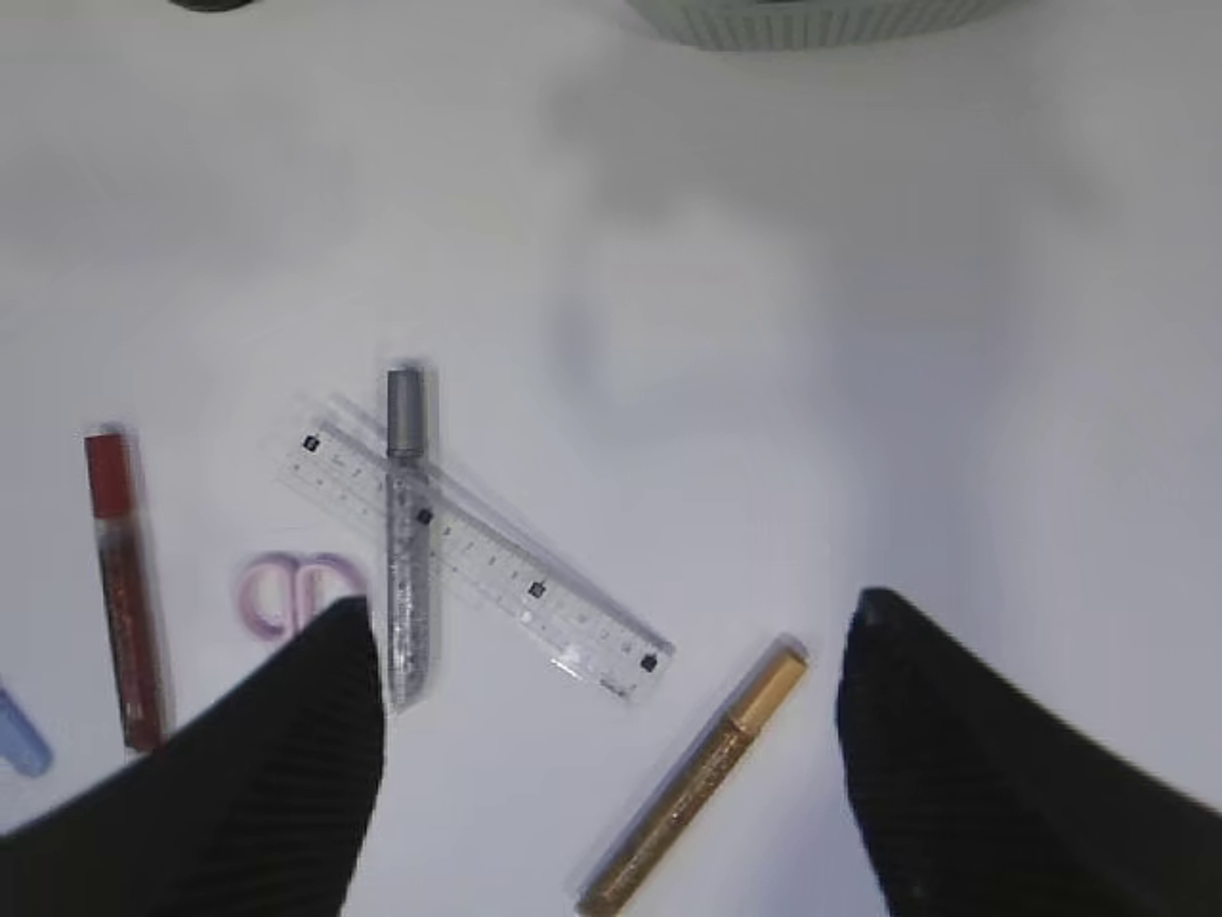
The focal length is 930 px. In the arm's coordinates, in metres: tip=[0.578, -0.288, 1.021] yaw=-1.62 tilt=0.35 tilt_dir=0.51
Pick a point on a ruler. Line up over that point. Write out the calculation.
Ruler: at (480, 545)
Spot straight below the gripper: (713, 413)
Offset right in the picture ≈ -0.087 m
Offset up in the picture ≈ -0.049 m
Picture right, in the arm's axes = (cos(yaw), sin(yaw)) = (cos(-1.62), sin(-1.62)) = (-0.049, -0.999)
Picture up, in the arm's axes = (-sin(yaw), cos(yaw)) = (0.999, -0.049)
Move = offset right × picture right + offset up × picture up = -0.087 × (-0.049, -0.999) + (-0.049) × (0.999, -0.049) = (-0.045, 0.089) m
New position = tip + move = (0.578, -0.288) + (-0.045, 0.089) = (0.533, -0.199) m
Length of the move = √((-0.045)² + 0.089²) = 0.100 m
Lined up before moving (within 0.02 m)? 0.100 ≥ 0.02, so no
